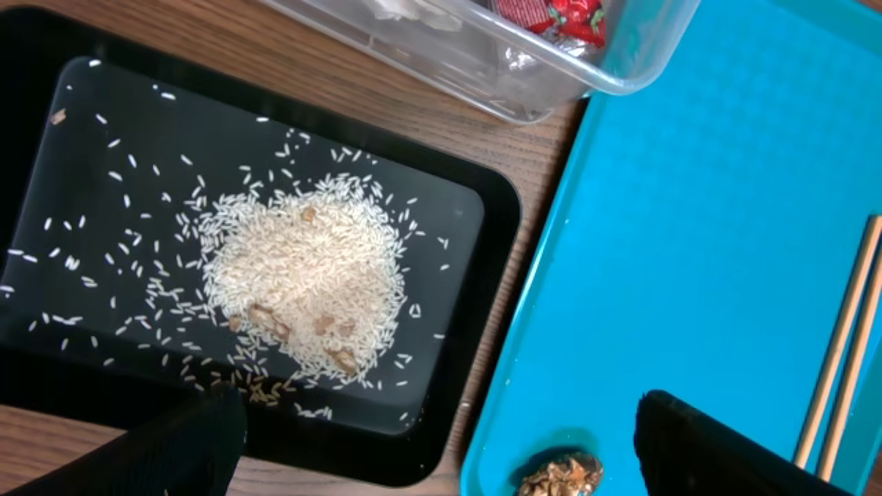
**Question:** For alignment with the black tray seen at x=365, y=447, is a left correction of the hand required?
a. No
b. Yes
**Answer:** b.

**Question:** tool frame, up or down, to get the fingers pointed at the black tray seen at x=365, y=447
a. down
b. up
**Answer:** a.

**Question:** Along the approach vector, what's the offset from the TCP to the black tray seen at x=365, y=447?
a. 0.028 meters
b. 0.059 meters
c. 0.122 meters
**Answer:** c.

